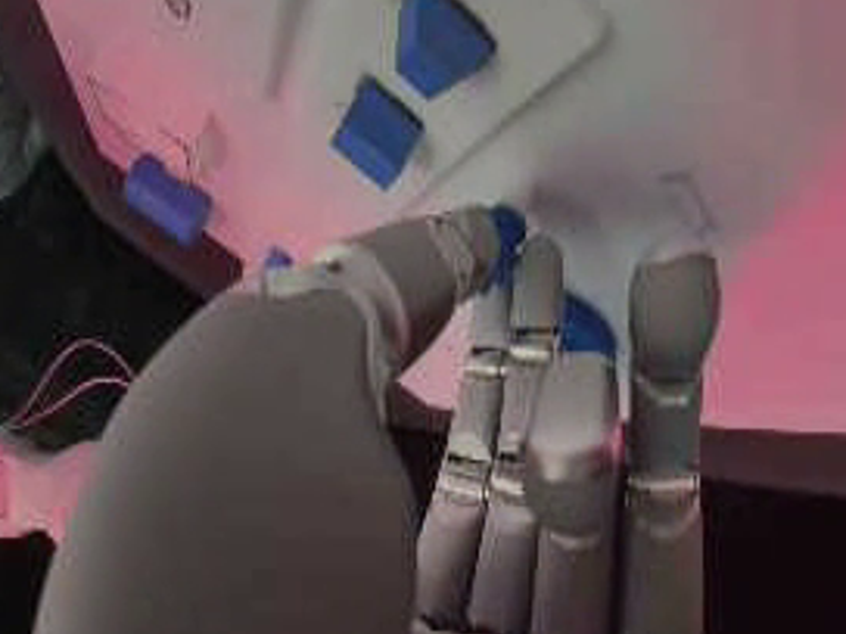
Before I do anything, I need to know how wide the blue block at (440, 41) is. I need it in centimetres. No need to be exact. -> 2 centimetres
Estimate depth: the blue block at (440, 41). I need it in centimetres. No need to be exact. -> 8 centimetres
